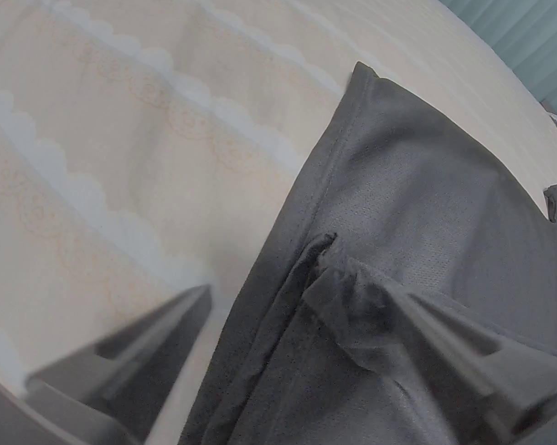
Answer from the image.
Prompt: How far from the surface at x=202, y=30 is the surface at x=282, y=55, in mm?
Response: 61 mm

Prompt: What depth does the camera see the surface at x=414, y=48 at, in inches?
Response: 9 in

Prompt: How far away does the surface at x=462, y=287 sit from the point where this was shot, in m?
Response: 0.13 m

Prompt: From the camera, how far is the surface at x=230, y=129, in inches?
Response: 5 in

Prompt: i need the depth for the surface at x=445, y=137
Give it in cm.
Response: 16 cm

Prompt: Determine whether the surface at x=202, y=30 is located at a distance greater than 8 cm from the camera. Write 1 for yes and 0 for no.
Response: 1

